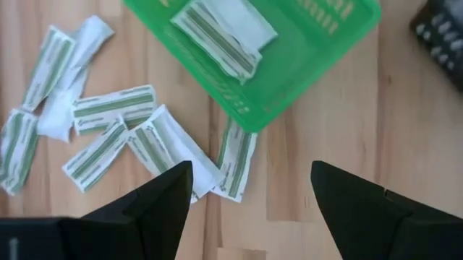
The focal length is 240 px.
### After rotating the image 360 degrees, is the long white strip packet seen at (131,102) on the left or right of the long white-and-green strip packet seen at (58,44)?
right

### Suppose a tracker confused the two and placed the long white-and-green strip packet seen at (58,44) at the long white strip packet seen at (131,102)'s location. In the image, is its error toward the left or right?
right

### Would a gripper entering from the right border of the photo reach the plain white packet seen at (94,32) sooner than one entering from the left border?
no

